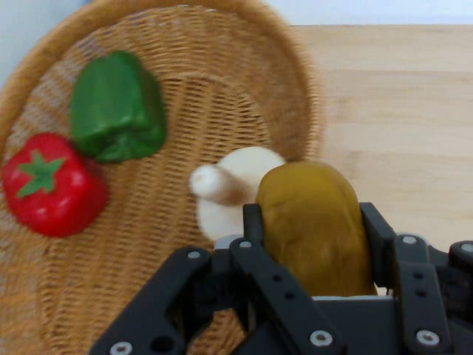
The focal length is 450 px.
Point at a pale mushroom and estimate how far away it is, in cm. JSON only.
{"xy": [233, 188], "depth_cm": 28.9}
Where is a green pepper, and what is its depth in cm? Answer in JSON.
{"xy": [117, 106], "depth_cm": 33.9}
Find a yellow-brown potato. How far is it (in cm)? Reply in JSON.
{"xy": [315, 225], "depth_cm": 17.0}
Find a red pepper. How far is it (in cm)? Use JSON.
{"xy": [52, 185], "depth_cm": 33.2}
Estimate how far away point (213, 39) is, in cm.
39.1
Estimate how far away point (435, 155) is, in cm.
34.4
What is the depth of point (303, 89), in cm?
31.6
